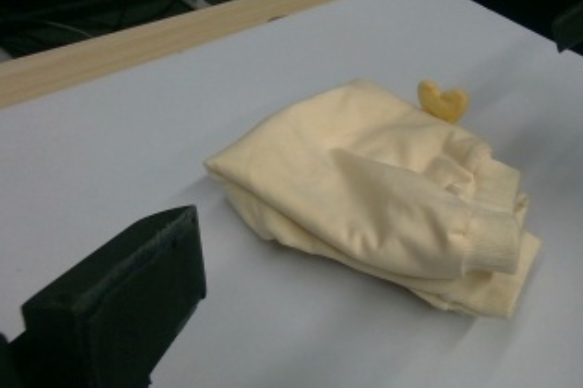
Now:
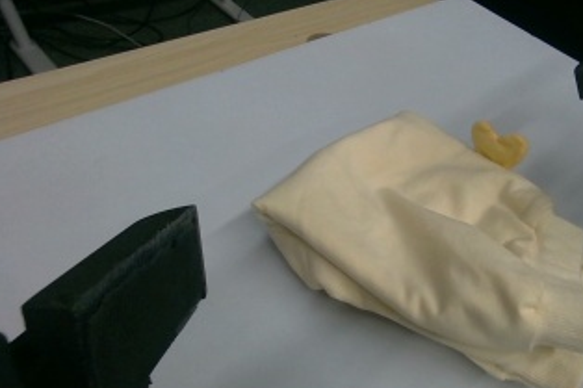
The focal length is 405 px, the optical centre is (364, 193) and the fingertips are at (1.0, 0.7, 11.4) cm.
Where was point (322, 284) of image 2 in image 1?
[273, 234]
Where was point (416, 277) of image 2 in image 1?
[359, 219]
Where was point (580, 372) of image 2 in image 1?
[513, 294]
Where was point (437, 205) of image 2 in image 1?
[384, 158]
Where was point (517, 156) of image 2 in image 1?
[458, 110]
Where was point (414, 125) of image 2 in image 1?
[364, 90]
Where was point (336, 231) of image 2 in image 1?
[283, 183]
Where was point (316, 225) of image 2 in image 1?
[264, 179]
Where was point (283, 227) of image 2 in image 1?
[234, 183]
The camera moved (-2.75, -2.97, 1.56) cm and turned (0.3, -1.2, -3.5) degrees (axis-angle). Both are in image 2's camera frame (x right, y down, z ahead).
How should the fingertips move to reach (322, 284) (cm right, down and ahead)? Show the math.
Same point in image 1: (273, 234)
Lens distortion: small
With the camera's turn undone = (273, 234) rotated by (-0.3, 1.2, 3.5) degrees = (279, 231)
Disparity in y = 231 − 284 = -53 px
Pixels from centre = 231 − 193 = 38 px
Depth = (focal length × move down − pixels from centre × move ahead) ÷ disparity = (405 × (-2.97) − 38 × 1.56) ÷ (-53) = (-1202.85 − 59.28) ÷ (-53) = -1262.13 ÷ (-53) = 23.8 cm
Right of the camera = (x − centre x) × depth ÷ focal length = (322 − 364) × 23.8 ÷ 405 = -2.5 cm
Down from the camera = (y − centre y) × depth ÷ focal length = (284 − 193) × 23.8 ÷ 405 = 5.3 cm
Offset = (right, down, depth) − fingertips = (-2.5, 5.3, 23.8) − (1.0, 0.7, 11.4) = (-3.5, 4.6, 12.4) cm
Between the fingers? no
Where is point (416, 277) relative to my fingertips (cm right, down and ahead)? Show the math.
Same point in image 1: (359, 219)
Lens distortion: small
With the camera's turn undone = (359, 219) rotated by (-0.3, 1.2, 3.5) degrees = (366, 221)
Disparity in y = 221 − 277 = -56 px
Pixels from centre = 221 − 193 = 28 px
Depth = (focal length × move down − pixels from centre × move ahead) ÷ disparity = (405 × (-2.97) − 28 × 1.56) ÷ (-56) = (-1202.85 − 43.68) ÷ (-56) = -1246.53 ÷ (-56) = 22.3 cm
Right of the camera = (x − centre x) × depth ÷ focal length = (416 − 364) × 22.3 ÷ 405 = 2.9 cm
Down from the camera = (y − centre y) × depth ÷ focal length = (277 − 193) × 22.3 ÷ 405 = 4.6 cm
Offset = (right, down, depth) − fingertips = (2.9, 4.6, 22.3) − (1.0, 0.7, 11.4) = (1.9, 3.9, 10.9) cm
Between the fingers? no
